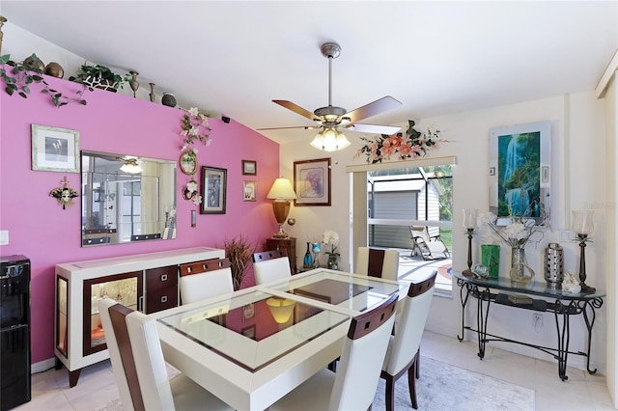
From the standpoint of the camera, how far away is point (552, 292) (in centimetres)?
246

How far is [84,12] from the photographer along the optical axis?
2.34 m

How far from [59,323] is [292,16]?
303 centimetres

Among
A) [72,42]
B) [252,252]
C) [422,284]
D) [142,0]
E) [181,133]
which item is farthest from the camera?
[252,252]

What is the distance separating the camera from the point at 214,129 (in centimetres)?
390

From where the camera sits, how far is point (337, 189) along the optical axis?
4188mm

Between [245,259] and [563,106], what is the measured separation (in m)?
3.65

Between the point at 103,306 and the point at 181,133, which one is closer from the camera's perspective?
the point at 103,306

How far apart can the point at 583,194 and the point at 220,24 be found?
3.23m

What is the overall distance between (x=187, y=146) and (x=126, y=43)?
3.87 ft

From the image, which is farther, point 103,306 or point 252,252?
point 252,252

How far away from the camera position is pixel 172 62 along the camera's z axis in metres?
2.88

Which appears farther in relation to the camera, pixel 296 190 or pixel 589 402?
pixel 296 190

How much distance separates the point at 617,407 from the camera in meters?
2.12

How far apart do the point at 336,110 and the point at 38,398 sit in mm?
2930

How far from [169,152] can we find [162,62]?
95 centimetres

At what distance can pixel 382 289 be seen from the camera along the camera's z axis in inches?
93.7

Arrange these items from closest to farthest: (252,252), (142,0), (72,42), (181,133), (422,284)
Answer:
(422,284) < (142,0) < (72,42) < (181,133) < (252,252)

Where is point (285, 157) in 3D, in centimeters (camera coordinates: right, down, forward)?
(-36, -72, 472)

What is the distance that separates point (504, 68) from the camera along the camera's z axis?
241 centimetres

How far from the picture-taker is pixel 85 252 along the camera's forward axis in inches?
111

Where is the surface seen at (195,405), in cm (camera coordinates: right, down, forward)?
(-54, 96, 149)

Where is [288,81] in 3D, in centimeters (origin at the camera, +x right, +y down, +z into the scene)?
(-20, -119, 298)
